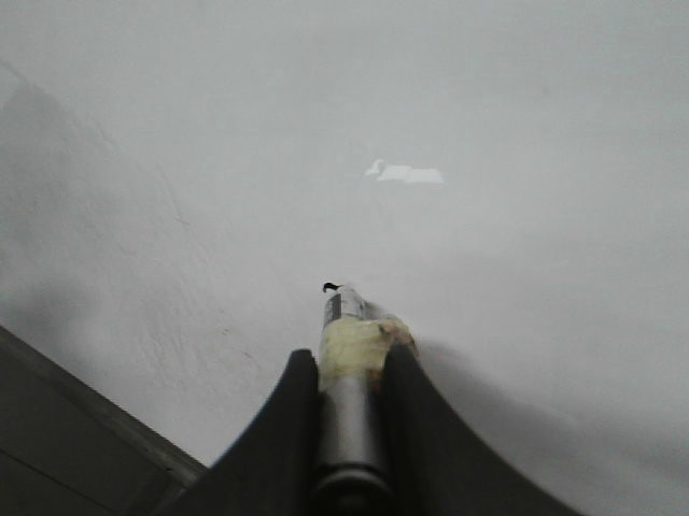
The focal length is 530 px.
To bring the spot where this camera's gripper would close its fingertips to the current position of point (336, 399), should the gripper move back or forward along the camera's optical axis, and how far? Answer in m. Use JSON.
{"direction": "back", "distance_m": 0.021}

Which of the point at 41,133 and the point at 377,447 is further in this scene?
the point at 41,133

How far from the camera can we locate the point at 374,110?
19.3 centimetres

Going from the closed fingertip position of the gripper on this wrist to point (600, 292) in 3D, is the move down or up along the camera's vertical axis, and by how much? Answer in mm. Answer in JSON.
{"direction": "up", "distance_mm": 19}

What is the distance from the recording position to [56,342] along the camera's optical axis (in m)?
0.42

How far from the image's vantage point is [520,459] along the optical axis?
0.18 m

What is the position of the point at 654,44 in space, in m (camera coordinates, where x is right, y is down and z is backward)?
(0.078, -0.051, -0.135)

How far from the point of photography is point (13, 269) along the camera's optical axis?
0.46 m

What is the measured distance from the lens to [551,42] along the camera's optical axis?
0.494 feet

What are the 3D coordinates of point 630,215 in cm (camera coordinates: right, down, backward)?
(7.7, -0.9, -14.5)

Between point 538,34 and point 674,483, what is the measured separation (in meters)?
0.13

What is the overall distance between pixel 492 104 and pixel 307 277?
107mm

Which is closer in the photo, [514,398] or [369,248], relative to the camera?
[514,398]

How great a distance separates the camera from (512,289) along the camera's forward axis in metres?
0.17

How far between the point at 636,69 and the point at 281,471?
0.433 ft

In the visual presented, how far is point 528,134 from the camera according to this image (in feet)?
0.52

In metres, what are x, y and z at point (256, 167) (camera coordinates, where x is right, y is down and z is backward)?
(-0.042, -0.036, -0.239)

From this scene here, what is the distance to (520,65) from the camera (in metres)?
0.16

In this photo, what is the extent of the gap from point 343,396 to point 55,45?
0.36 metres

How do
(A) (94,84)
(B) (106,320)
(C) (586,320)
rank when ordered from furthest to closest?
(B) (106,320) → (A) (94,84) → (C) (586,320)

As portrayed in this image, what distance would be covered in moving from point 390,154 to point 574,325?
0.276 feet

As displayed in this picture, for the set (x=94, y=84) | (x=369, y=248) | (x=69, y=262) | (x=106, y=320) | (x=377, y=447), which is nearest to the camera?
(x=377, y=447)

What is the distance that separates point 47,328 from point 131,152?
0.669 feet

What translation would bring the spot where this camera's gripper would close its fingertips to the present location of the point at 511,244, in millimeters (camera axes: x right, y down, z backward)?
(51, -33, -50)

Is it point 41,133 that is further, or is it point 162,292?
point 41,133

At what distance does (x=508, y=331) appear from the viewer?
17.3 centimetres

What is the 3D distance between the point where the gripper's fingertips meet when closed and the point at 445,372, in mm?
83
